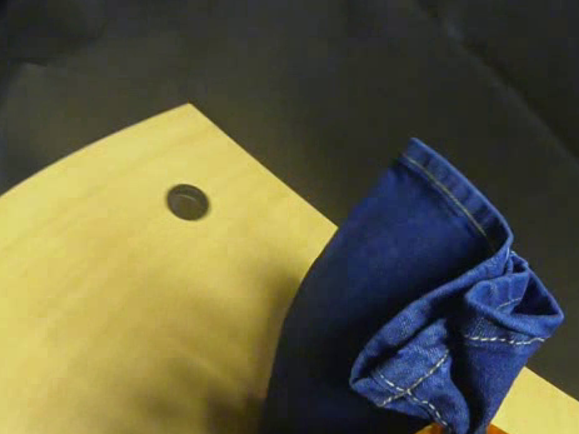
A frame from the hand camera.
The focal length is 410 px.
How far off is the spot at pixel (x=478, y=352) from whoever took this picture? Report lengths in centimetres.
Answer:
11.6 cm.
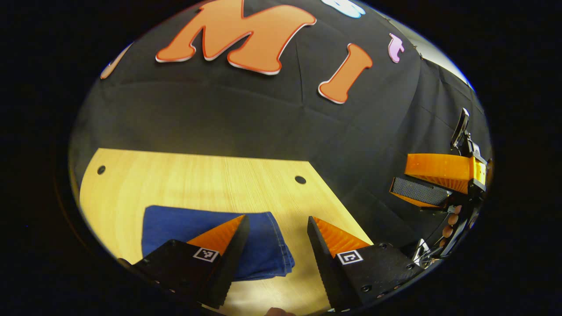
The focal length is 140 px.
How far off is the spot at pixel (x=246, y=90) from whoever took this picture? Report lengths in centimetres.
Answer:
39.2 cm.
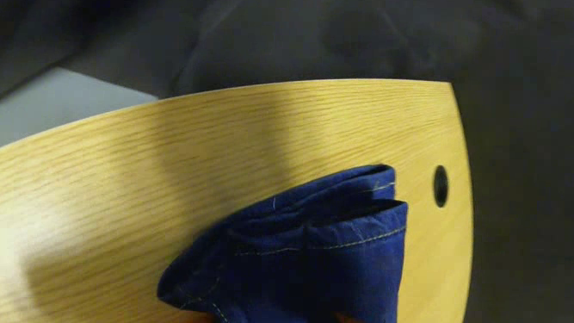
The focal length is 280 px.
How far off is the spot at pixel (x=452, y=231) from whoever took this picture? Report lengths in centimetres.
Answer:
35.8 cm.
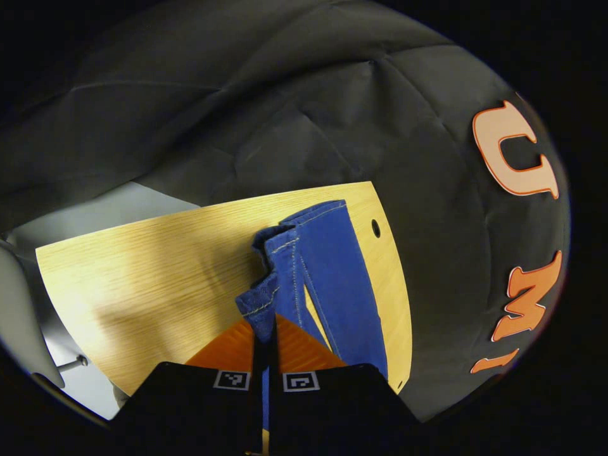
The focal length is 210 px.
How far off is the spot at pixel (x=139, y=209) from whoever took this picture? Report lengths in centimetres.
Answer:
79.4 cm.
